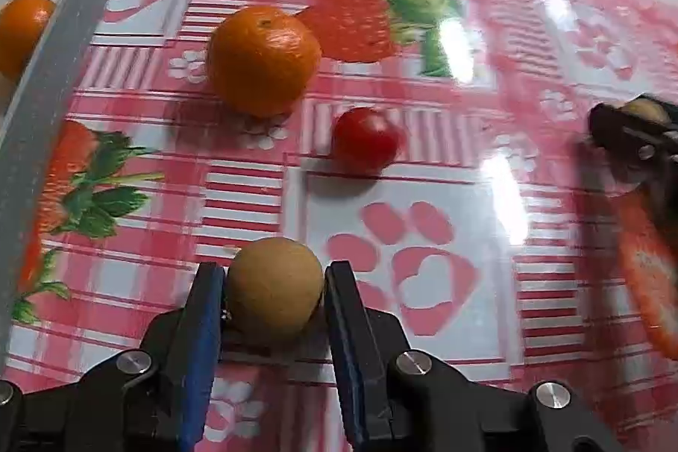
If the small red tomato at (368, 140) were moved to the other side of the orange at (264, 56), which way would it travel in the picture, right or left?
left

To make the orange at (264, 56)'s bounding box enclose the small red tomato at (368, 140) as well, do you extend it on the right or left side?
right

